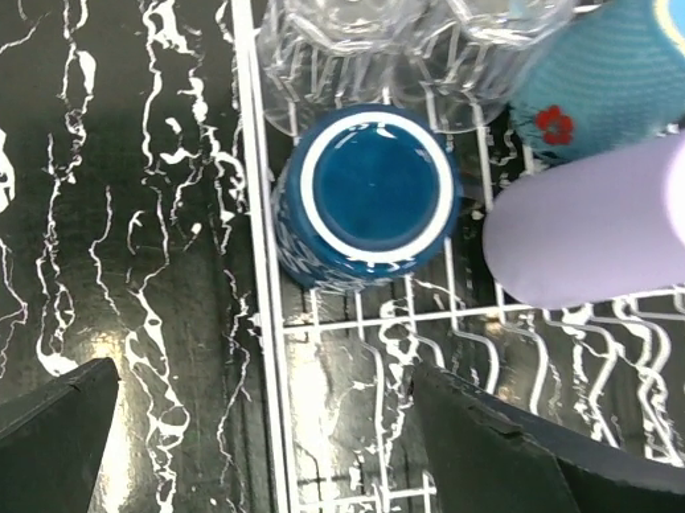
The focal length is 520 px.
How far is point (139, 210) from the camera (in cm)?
32.8
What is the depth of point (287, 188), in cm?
23.7
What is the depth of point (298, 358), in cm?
33.6
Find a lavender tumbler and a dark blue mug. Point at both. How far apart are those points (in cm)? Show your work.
Lavender tumbler: at (593, 229), depth ≈ 24.1 cm
Dark blue mug: at (366, 196), depth ≈ 23.7 cm
Offset across the image ≈ 10.9 cm
Depth offset = 24.1 - 23.7 = 0.4 cm
Total distance = √(offset across the image² + depth offset²) = √(10.9² + 0.4²) = 10.9 cm
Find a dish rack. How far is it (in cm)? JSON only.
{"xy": [593, 368], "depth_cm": 35.5}
